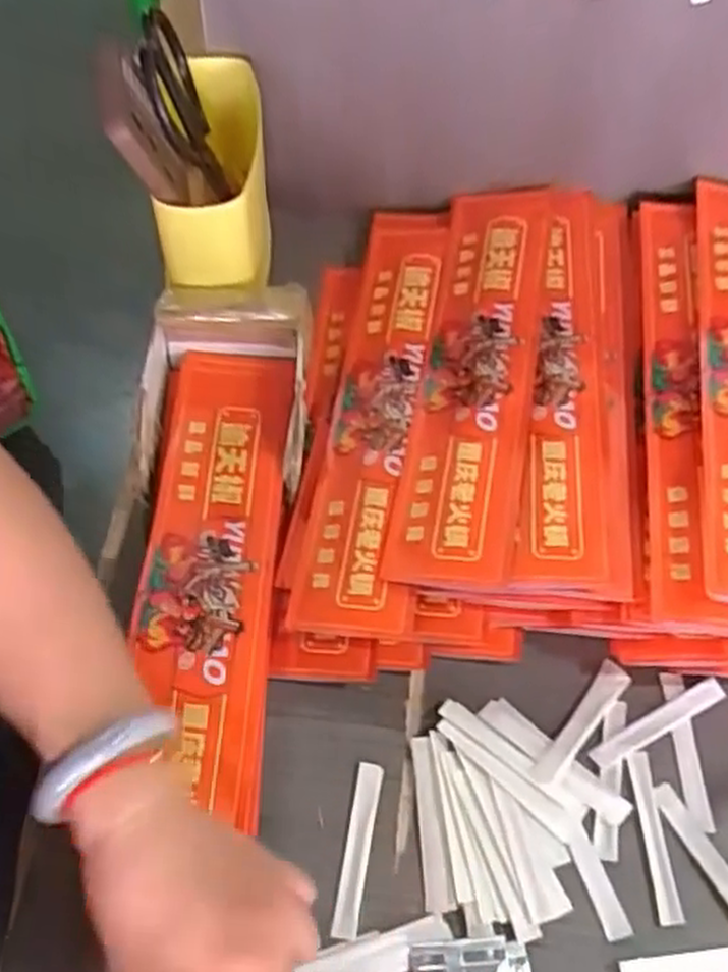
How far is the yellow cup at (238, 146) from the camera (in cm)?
54.8
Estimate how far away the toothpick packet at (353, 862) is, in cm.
43.8
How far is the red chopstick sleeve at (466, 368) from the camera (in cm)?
53.5
